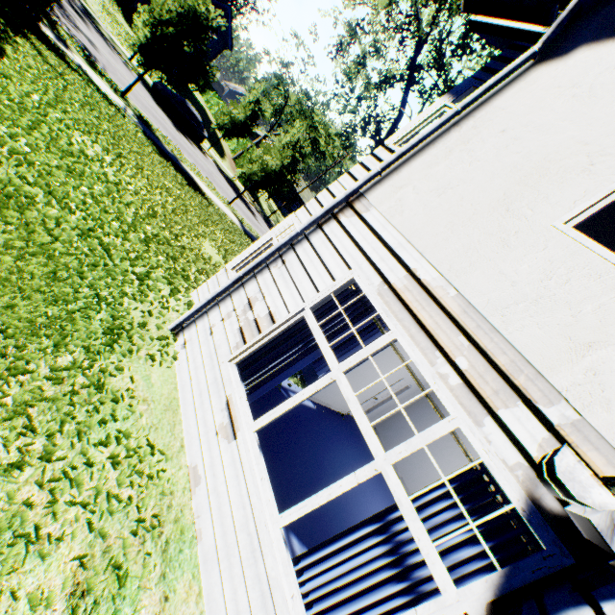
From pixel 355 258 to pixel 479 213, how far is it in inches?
54.2

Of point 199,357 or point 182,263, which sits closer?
point 199,357

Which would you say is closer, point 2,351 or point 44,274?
point 2,351

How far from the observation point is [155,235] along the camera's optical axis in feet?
21.6

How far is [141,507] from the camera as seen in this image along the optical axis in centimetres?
279

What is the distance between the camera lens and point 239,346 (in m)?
3.98

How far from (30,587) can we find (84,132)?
8.85 m

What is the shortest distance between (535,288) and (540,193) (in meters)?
1.05

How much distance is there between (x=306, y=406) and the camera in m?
7.66

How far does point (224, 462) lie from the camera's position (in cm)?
333

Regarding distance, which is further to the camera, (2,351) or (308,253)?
(308,253)

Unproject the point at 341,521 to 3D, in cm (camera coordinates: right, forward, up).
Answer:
(64, 576, -401)

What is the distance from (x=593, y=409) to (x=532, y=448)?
48cm

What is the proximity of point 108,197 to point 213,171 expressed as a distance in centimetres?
2195

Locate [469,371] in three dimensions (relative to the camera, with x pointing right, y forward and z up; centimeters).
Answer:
(137, 259, -54)

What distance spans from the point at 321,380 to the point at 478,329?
1572 millimetres

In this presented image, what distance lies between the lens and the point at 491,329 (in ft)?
8.71

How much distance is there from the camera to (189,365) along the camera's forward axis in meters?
4.27

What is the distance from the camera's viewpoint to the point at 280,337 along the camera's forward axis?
4047 millimetres

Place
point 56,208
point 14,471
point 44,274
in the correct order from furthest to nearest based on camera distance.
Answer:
point 56,208 → point 44,274 → point 14,471

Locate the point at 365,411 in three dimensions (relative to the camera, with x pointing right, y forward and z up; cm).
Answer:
(207, 1097, -372)

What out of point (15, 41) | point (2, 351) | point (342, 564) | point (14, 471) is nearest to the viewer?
point (14, 471)

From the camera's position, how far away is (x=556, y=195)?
9.49 feet
